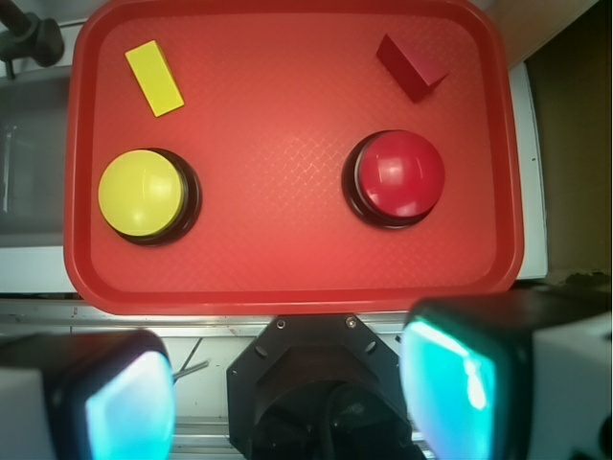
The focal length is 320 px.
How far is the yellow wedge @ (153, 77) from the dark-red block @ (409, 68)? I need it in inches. 9.2 inches
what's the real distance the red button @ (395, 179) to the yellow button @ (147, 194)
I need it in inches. 7.9 inches
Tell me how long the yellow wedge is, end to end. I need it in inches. 2.7 inches
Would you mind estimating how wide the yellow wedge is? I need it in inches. 1.2 inches
